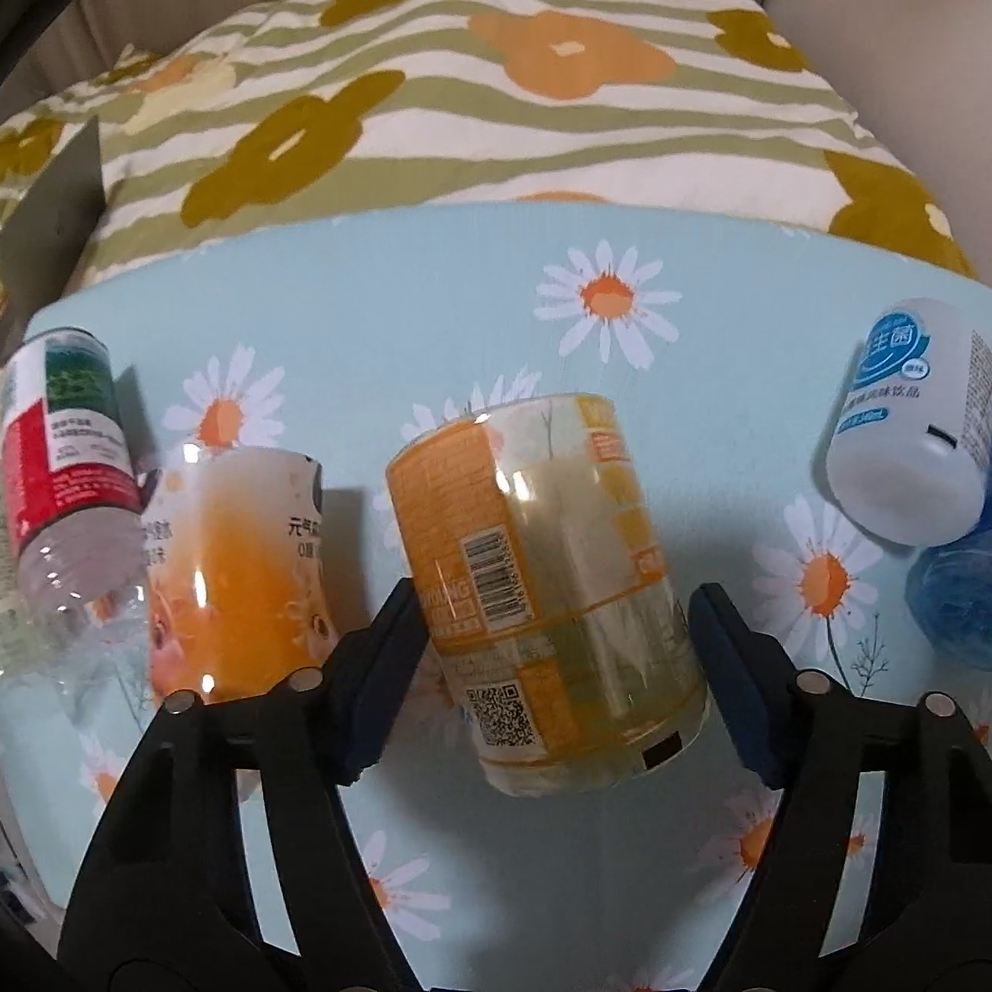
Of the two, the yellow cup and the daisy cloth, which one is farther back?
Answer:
The daisy cloth.
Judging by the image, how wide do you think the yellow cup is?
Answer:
Around 0.052 m.
